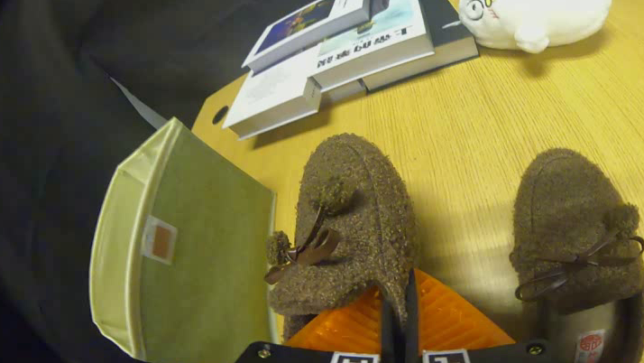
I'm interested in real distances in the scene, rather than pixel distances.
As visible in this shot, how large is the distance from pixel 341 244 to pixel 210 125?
0.644 metres

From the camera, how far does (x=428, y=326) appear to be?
8.9 cm

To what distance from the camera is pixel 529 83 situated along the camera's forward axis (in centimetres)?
24.5

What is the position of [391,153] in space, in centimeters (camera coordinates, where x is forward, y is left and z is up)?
(31.7, -7.5, 3.5)

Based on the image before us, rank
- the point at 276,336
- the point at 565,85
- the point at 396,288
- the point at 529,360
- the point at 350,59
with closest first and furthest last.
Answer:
the point at 529,360
the point at 396,288
the point at 565,85
the point at 276,336
the point at 350,59

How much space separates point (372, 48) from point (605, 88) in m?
0.277

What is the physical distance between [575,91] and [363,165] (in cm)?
25.5

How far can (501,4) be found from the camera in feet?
0.718

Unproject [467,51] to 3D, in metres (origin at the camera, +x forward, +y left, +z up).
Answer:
(0.303, -0.173, 0.186)

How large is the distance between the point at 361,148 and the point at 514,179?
0.521ft

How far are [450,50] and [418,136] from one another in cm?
13.9

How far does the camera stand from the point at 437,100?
1.018 ft

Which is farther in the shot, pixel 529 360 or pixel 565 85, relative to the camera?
pixel 565 85

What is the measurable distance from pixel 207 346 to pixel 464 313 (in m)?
0.236

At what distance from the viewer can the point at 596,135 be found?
18.0cm

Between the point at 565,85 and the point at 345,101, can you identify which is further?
the point at 345,101

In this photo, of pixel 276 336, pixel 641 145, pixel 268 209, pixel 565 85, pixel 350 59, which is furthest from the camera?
pixel 268 209

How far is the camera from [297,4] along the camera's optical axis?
24.00 inches

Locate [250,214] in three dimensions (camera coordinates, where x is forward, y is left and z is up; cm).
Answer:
(34.3, 8.6, -4.4)

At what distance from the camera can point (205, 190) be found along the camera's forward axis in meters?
0.294

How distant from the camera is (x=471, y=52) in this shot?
0.302 meters

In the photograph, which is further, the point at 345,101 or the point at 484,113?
the point at 345,101

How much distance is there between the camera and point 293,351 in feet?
0.245
